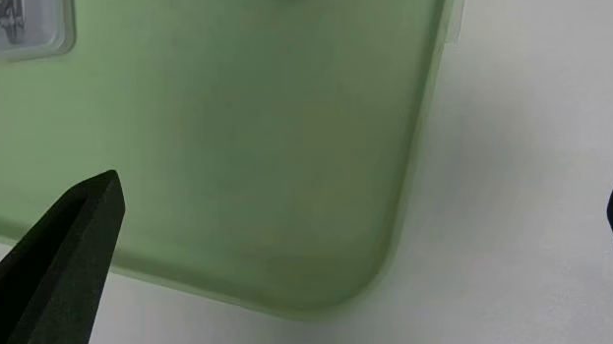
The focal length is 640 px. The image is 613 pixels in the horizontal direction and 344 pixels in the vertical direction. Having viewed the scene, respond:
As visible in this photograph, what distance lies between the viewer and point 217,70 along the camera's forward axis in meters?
0.252

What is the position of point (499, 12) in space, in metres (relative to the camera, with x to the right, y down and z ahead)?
(0.069, -0.057, 0.234)

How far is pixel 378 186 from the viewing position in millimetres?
236

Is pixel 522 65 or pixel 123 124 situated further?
pixel 123 124

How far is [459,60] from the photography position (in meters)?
0.235

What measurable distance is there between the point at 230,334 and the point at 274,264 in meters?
0.033

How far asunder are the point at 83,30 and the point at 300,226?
121 millimetres

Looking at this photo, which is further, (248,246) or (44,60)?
(44,60)

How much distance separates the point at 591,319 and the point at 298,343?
0.106m

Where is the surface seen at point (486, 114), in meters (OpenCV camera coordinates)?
(0.065, -0.020, 0.232)

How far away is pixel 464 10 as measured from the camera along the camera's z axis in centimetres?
23.6

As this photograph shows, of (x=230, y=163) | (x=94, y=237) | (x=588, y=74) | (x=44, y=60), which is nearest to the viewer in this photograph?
(x=94, y=237)

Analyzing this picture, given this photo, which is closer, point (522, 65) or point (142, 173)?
point (522, 65)

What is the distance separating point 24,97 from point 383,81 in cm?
14.9

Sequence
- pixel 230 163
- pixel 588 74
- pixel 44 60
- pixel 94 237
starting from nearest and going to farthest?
pixel 94 237, pixel 588 74, pixel 230 163, pixel 44 60

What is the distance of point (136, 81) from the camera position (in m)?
0.258

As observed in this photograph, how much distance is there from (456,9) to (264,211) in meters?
0.103

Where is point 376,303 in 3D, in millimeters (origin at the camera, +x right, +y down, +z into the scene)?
(26, 49, 234)

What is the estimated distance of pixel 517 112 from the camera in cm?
23.0

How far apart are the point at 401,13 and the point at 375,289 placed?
0.335 ft

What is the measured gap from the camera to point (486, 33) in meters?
0.234

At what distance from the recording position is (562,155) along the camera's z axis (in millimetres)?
225

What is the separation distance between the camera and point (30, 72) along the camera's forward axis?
0.883 ft
